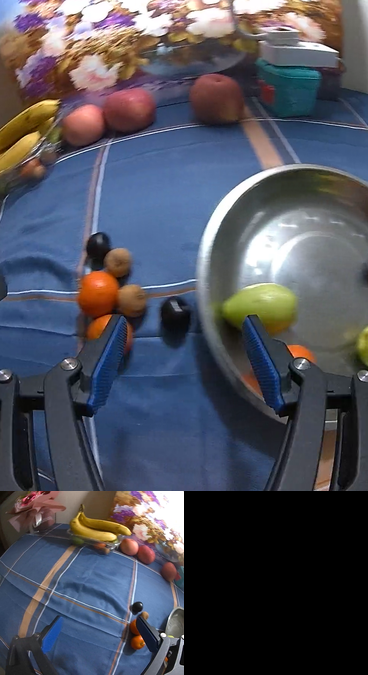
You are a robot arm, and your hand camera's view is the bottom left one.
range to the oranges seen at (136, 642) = 13.4 cm
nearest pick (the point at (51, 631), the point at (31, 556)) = the point at (51, 631)
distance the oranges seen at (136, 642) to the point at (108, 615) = 9.1 cm
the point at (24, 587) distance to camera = 19.3 cm
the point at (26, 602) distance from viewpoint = 17.4 cm
